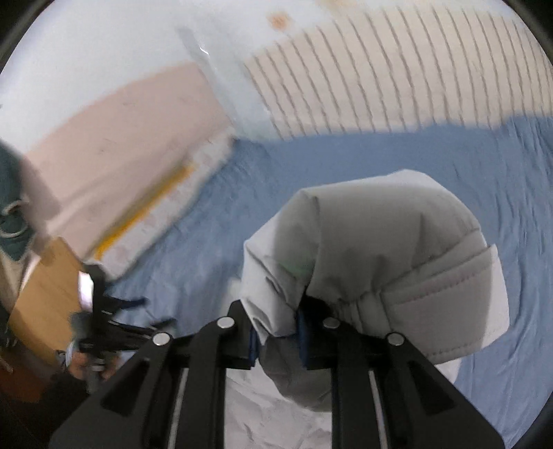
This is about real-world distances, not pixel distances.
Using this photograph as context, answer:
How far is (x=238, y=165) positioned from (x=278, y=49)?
709 mm

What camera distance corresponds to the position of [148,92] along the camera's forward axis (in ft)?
2.444

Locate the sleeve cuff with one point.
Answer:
(442,311)

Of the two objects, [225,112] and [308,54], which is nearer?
[308,54]

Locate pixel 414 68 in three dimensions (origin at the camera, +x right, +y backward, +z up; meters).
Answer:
(0.615, -0.616, 0.727)

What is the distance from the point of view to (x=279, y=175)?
36.18 inches

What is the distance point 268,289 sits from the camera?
0.091 metres

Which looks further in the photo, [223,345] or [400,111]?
[400,111]

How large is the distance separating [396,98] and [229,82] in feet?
3.201

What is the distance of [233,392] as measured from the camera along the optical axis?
0.268 m

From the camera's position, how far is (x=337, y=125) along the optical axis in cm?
102.2

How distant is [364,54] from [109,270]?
1515 millimetres

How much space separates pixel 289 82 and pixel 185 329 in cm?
119.5

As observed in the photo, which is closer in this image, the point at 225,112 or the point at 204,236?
the point at 204,236

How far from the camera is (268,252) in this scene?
9.3 centimetres

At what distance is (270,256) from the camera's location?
0.305 feet

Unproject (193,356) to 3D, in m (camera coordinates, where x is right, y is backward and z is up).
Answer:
(-0.030, -0.060, -0.044)

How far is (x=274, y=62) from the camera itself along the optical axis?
2.959ft
